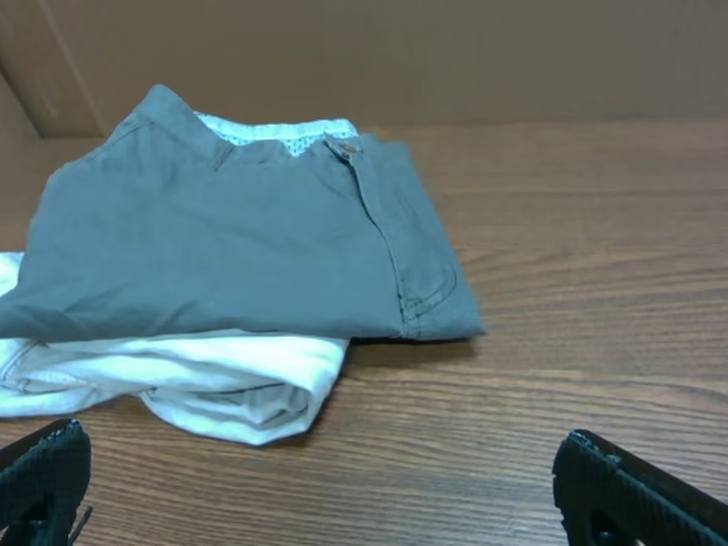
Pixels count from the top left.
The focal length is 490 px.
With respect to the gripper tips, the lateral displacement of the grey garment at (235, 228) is 0.061 m left.
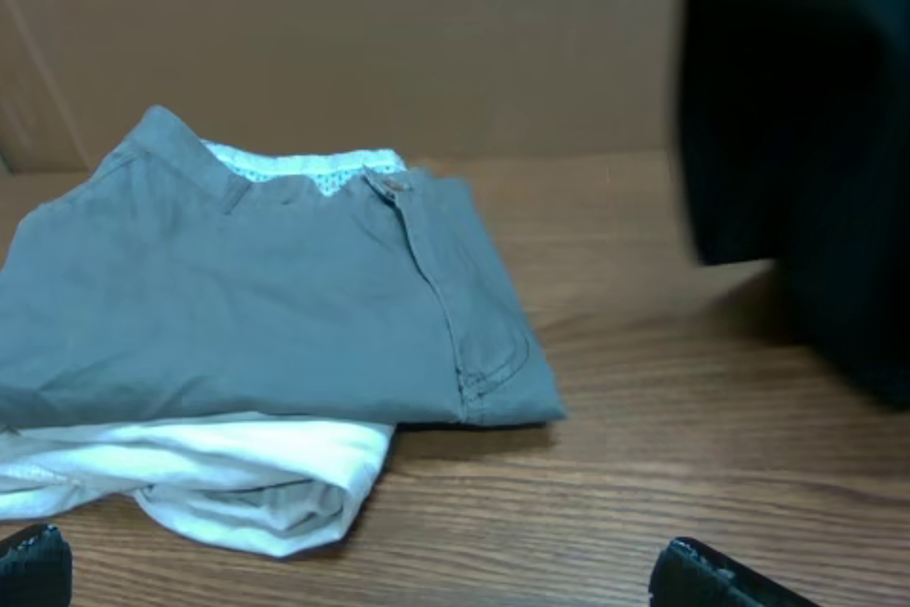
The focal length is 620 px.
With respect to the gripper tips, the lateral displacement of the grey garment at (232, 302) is 0.069 m left.
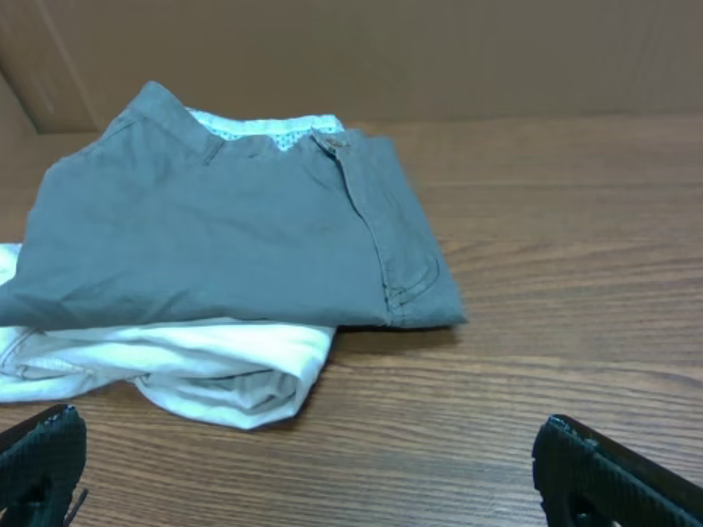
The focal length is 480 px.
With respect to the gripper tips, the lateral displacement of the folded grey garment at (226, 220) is 0.061 m left.
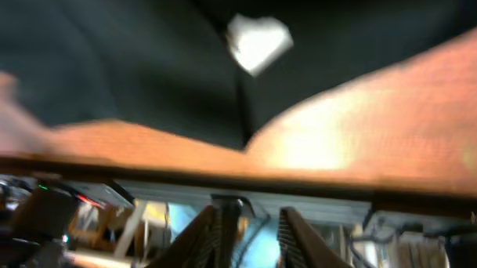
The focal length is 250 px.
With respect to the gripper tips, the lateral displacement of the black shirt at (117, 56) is 0.095 m left.
